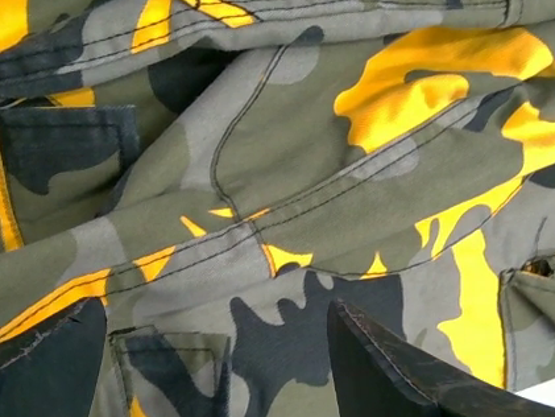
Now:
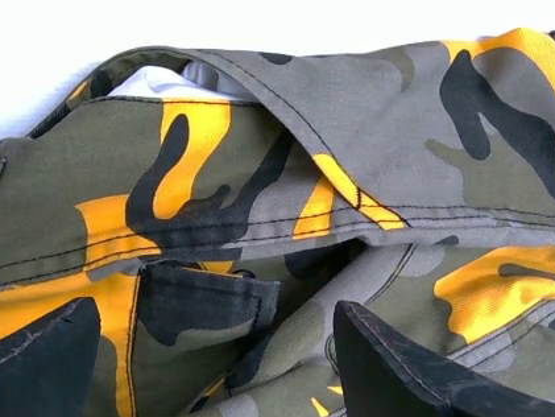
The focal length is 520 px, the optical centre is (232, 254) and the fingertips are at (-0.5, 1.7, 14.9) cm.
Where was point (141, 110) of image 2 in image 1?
out of view
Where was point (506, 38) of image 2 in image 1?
out of view
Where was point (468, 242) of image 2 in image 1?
[335, 32]
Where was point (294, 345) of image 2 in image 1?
[157, 166]
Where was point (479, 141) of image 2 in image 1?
out of view
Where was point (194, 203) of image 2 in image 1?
[30, 36]
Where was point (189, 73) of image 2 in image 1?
out of view
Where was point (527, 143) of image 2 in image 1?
out of view
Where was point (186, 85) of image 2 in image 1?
out of view
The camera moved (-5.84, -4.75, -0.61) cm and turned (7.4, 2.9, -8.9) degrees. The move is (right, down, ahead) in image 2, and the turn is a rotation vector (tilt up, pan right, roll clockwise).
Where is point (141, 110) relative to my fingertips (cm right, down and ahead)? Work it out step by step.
In image 1: out of view, so can't triangulate
Depth: about 17.1 cm
Right of the camera = (x - centre x) * depth / focal length = (141 - 232) * 17.1 / 520 = -3.0 cm
Down from the camera = (y - centre y) * depth / focal length = (110 - 254) * 17.1 / 520 = -4.7 cm
Offset = (right, down, depth) - fingertips = (-3.0, -4.7, 17.1) - (-0.5, 1.7, 14.9) = (-2.5, -6.4, 2.2) cm
If I closed now, would that point be between the fingertips? no
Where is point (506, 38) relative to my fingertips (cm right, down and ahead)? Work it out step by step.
In image 1: out of view, so can't triangulate
Depth: about 24.9 cm
Right of the camera: about 13.3 cm
Down from the camera: about -10.5 cm
Offset = (right, down, depth) - fingertips = (13.3, -10.5, 24.9) - (-0.5, 1.7, 14.9) = (13.8, -12.2, 10.0) cm
If I closed now, would that point be between the fingertips? no
